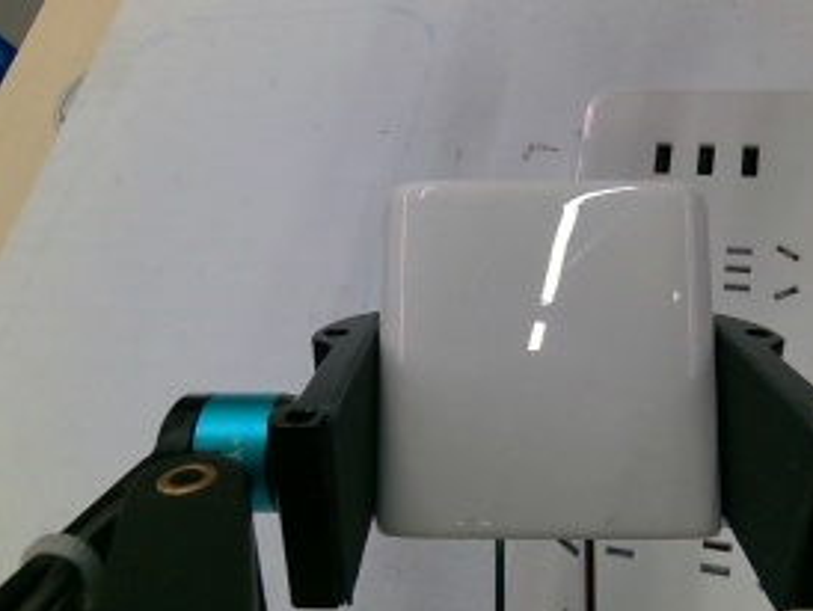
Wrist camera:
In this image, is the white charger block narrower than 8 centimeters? Yes.
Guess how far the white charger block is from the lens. About 7.8 centimeters.
